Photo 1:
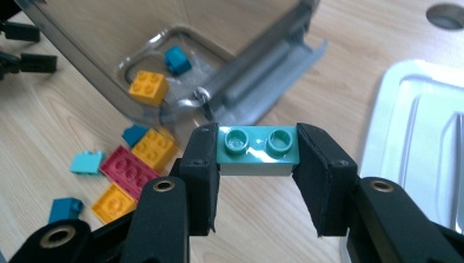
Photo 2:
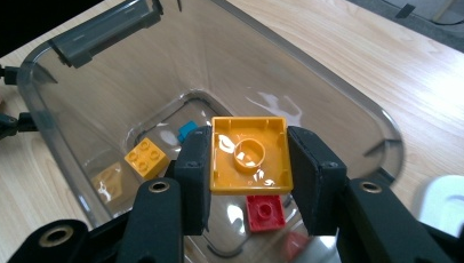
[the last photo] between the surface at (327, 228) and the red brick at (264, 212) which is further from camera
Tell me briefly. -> The red brick at (264, 212) is further away.
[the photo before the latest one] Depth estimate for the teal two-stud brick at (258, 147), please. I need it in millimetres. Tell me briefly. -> Estimated at 95 mm.
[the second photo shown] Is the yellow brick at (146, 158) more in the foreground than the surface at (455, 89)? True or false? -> true
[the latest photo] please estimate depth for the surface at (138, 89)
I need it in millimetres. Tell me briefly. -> Roughly 279 mm.
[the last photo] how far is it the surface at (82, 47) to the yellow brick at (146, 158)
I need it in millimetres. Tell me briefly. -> About 115 mm, straight-line.
